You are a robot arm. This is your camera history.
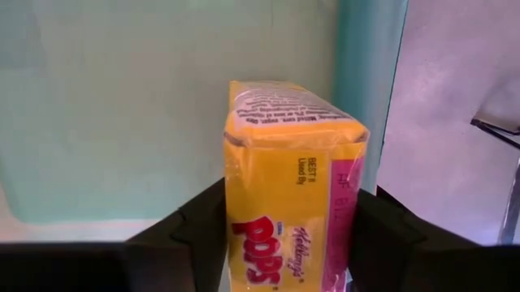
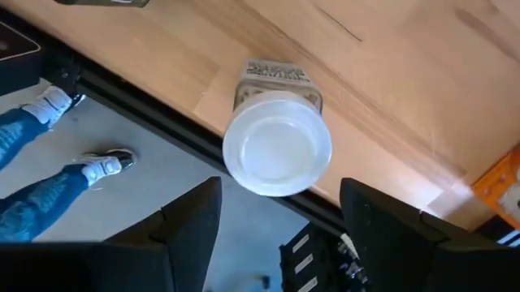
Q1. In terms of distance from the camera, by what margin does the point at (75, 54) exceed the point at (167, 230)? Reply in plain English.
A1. By about 13.3 centimeters.

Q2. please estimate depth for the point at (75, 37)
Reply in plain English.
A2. Looks like 19.1 centimeters.

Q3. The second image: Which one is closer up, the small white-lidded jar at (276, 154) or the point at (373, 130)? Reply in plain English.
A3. The closer one is the small white-lidded jar at (276, 154).

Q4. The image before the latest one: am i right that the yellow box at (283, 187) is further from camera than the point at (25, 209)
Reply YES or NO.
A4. NO

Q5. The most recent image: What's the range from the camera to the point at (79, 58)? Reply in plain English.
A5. Roughly 19.7 centimeters.

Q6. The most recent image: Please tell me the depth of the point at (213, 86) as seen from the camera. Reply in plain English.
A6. Roughly 20.5 centimeters.

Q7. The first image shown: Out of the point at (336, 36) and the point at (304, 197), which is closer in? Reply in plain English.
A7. the point at (304, 197)

